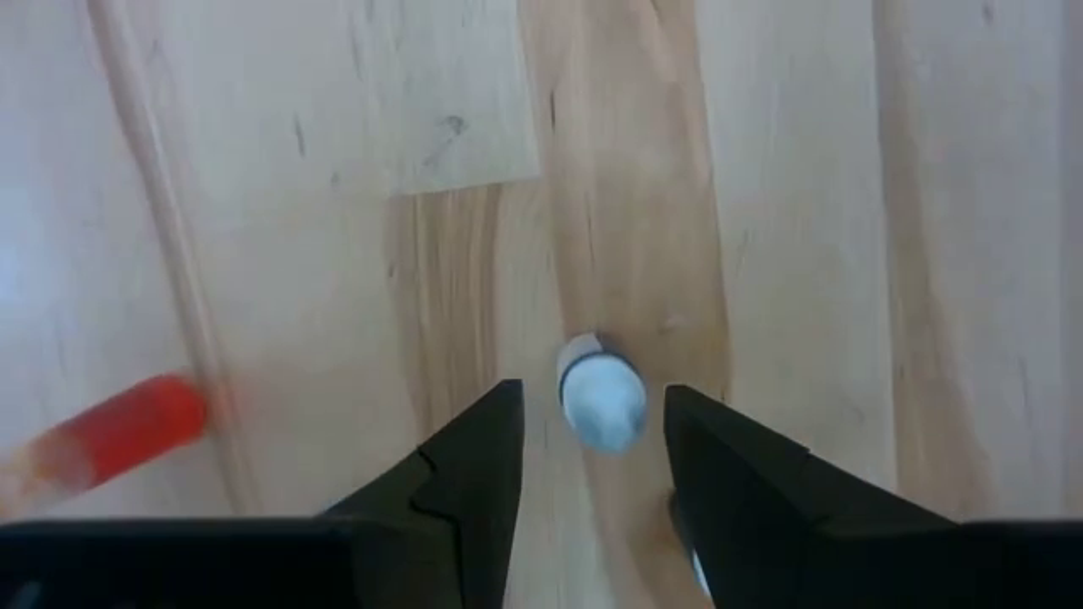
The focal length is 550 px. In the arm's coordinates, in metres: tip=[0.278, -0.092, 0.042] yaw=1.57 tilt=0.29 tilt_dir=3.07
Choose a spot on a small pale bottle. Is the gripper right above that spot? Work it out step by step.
Small pale bottle: pixel (601, 393)
Where the gripper would land: (596, 405)
Offset right in the picture: about 0.001 m
Offset up in the picture: about 0.002 m
Picture right, in the arm's axes = (cos(yaw), sin(yaw)) = (cos(1.57), sin(1.57)) = (0.001, 1.000)
Picture up, in the arm's axes = (-sin(yaw), cos(yaw)) = (-1.000, 0.001)
Move = offset right * picture right + offset up * picture up = 0.001 * (0.001, 1.000) + 0.002 * (-1.000, 0.001) = (-0.002, 0.001) m
Target = tip + move = (0.278, -0.092) + (-0.002, 0.001) = (0.276, -0.091) m
Length of the move = sqrt((-0.002)^2 + 0.001^2) = 0.002 m
Lined up (within 0.02 m)? 0.002 < 0.02, so yes
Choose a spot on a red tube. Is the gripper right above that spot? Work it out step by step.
Red tube: pixel (117, 430)
Where the gripper would land: (596, 405)
Offset right in the picture: about -0.108 m
Offset up in the picture: about -0.010 m
Picture right, in the arm's axes = (cos(yaw), sin(yaw)) = (cos(1.57), sin(1.57)) = (0.001, 1.000)
Picture up, in the arm's axes = (-sin(yaw), cos(yaw)) = (-1.000, 0.001)
Move = offset right * picture right + offset up * picture up = -0.108 * (0.001, 1.000) + (-0.010) * (-1.000, 0.001) = (0.010, -0.108) m
Target = tip + move = (0.278, -0.092) + (0.010, -0.108) = (0.288, -0.200) m
Length of the move = sqrt(0.010^2 + (-0.108)^2) = 0.108 m
Lined up (within 0.02 m)? 0.108 >= 0.02, so no
